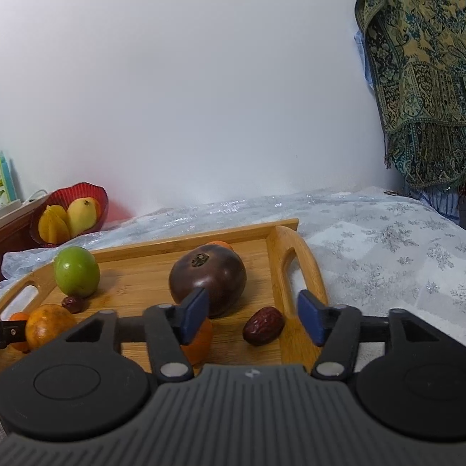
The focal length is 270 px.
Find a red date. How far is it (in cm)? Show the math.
Position in the image: (264, 326)
Opposite edges: (248, 343), (280, 312)
Size in the image = √((280 - 248)² + (343 - 312)²) = 45 px
True size ≈ 3.1 cm
Distance from the camera = focal length · true size / size in the image = 270 · 3.1 / 45 = 18.6 cm
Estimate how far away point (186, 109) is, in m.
0.591
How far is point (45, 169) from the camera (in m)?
0.628
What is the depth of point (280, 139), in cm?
62.3
